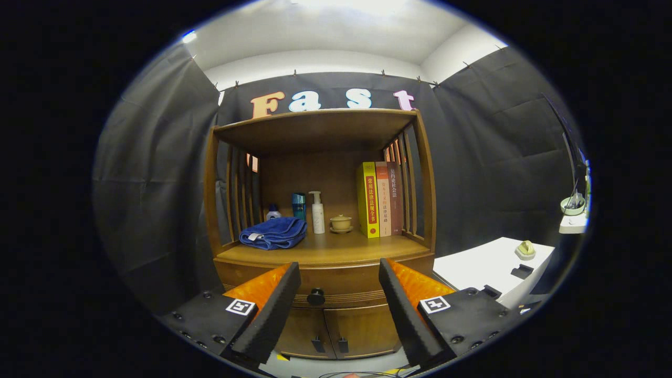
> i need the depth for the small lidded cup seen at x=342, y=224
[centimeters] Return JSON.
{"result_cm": 63.5}
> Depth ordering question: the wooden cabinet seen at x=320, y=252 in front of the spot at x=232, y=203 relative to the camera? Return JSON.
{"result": true}
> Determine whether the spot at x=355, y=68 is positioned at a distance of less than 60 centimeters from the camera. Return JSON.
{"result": false}
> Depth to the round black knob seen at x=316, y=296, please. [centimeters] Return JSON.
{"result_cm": 30.9}
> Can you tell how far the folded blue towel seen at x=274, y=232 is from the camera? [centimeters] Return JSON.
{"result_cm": 46.4}
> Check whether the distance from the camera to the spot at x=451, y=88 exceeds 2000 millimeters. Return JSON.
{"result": false}
